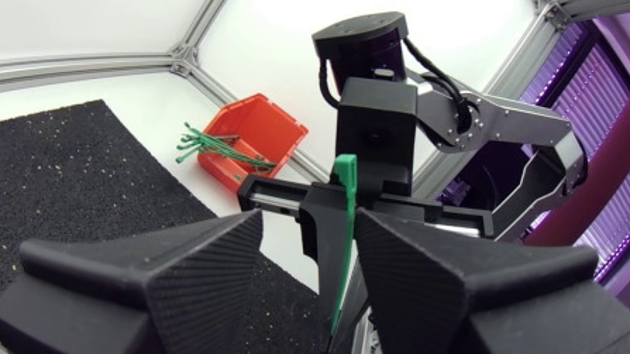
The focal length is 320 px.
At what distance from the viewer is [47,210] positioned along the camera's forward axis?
0.274 metres

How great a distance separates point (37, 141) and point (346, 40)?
422 mm

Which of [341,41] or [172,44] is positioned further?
[172,44]

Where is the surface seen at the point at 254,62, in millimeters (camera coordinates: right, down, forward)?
(-160, -298, 792)

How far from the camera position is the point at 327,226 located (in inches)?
6.60

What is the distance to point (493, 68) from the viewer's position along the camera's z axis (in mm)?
673

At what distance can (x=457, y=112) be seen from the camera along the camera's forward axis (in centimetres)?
24.0

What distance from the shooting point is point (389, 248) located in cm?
7.3

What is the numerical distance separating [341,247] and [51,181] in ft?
1.216

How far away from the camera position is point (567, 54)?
1.982 meters

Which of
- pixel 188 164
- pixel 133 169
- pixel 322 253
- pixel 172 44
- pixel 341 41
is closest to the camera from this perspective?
pixel 322 253

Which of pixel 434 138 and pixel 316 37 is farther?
pixel 434 138

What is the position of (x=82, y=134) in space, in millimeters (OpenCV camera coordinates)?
(-354, -51, 391)

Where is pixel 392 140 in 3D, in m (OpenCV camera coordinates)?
(0.042, -0.019, 0.170)

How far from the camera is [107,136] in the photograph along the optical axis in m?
0.432

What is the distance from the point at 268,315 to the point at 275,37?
25.61 inches

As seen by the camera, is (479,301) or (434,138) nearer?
(479,301)

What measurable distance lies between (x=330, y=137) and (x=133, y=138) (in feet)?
1.613

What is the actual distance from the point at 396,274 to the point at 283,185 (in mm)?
145

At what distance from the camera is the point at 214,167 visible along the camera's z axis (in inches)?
21.02

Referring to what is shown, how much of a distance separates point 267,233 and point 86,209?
30.9 cm

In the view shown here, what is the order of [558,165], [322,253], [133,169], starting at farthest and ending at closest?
[133,169], [558,165], [322,253]

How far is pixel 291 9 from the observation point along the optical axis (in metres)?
0.724
